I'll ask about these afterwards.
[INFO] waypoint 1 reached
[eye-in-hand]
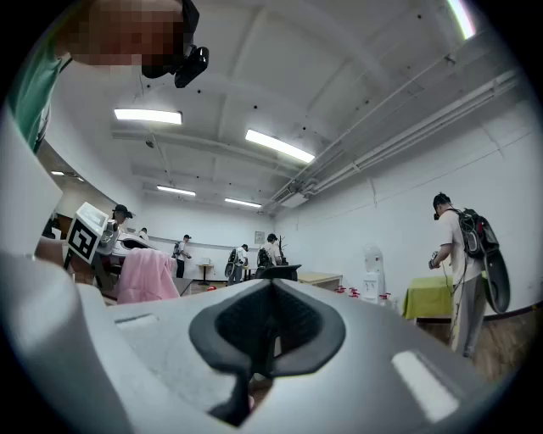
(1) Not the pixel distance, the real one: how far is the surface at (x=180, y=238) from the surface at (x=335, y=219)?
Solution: I get 5.47 metres.
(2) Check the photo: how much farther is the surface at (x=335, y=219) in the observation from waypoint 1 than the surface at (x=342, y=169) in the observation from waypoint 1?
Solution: The surface at (x=335, y=219) in the observation from waypoint 1 is farther by 0.78 metres.
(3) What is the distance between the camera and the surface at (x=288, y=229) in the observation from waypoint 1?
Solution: Close to 5.05 metres.
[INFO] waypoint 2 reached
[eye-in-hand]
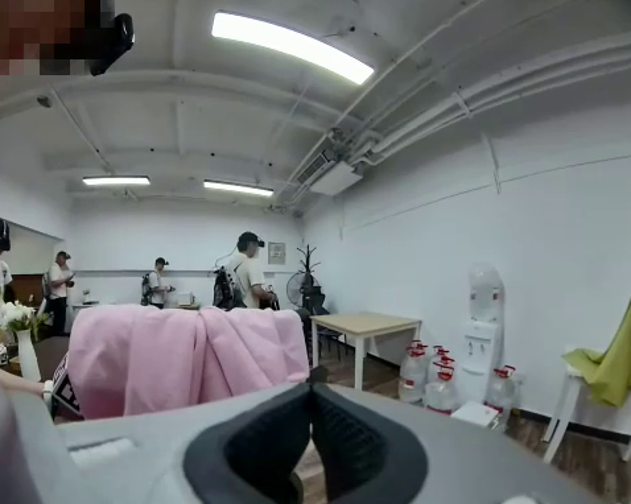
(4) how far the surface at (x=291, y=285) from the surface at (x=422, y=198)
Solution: Best guess: 3.65 metres.
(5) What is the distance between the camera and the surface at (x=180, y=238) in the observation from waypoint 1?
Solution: Estimated at 4.38 metres.
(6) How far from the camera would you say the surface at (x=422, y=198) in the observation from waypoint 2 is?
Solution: 2.39 metres, roughly.
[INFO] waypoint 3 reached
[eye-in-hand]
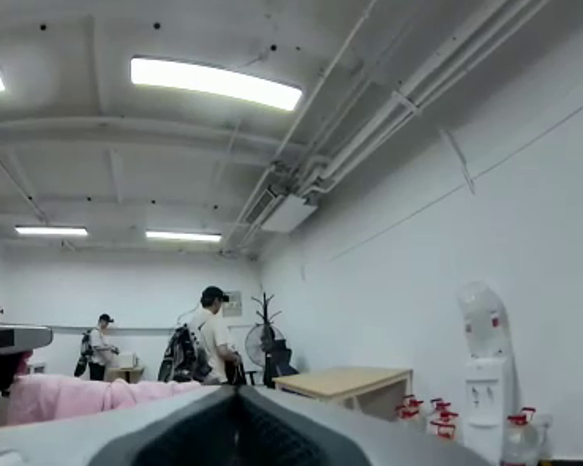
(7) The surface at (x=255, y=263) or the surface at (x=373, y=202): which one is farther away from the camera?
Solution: The surface at (x=255, y=263), I'd say.
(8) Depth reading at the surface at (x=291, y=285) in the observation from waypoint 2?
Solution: Approximately 5.01 metres.
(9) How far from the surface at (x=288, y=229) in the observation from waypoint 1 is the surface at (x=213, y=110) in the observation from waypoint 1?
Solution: About 4.45 metres, straight-line.
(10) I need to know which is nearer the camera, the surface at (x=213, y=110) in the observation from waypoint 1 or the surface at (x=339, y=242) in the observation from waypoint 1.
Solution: The surface at (x=213, y=110) in the observation from waypoint 1 is closer to the camera.
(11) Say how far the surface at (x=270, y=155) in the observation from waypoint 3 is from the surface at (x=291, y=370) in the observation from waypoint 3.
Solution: That's roughly 3.02 metres.
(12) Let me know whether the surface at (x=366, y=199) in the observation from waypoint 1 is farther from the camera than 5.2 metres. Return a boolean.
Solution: false
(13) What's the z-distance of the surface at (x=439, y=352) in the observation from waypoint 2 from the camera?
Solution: Looks like 1.70 metres.
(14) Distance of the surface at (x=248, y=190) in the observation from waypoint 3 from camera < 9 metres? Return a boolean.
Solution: true
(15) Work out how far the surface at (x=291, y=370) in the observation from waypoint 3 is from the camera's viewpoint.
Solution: The depth is 3.04 metres.
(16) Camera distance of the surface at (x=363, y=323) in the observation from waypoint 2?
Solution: 2.09 metres or so.
